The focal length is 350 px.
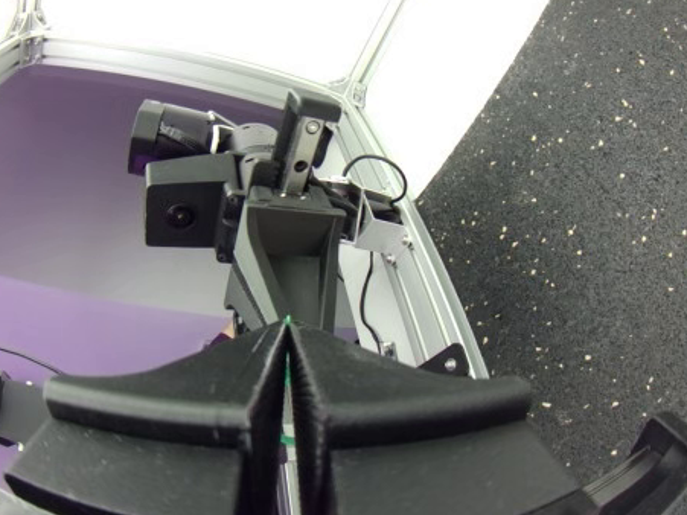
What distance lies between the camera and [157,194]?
0.524 ft

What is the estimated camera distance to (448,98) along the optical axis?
464 millimetres

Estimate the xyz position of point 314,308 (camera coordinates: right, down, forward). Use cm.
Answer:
(-1.3, 2.3, 15.3)

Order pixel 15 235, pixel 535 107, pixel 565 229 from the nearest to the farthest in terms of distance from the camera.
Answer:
pixel 565 229 < pixel 535 107 < pixel 15 235

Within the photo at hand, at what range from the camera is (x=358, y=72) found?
67.9 cm

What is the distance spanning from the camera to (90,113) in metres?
1.641

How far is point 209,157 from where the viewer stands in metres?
0.188

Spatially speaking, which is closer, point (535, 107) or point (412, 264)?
point (535, 107)

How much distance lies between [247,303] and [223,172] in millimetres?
76

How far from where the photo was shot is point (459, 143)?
0.431 m

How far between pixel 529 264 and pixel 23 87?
2.905 meters

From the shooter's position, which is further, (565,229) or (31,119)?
(31,119)

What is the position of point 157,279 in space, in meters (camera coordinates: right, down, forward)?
(-0.790, 0.105, 1.332)

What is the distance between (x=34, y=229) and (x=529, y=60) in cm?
176.5

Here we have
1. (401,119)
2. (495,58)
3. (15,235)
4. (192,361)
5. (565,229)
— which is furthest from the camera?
(15,235)

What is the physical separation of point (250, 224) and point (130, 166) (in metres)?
0.123

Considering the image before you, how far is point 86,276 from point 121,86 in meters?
1.682

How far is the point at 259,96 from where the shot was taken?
0.657 m

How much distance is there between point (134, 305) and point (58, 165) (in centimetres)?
94.8

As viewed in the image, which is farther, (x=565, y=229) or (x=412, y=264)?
(x=412, y=264)

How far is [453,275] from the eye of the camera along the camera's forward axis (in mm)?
418

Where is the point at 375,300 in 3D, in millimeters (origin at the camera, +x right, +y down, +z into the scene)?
(53, 71, 567)

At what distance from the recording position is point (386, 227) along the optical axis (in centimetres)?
46.1
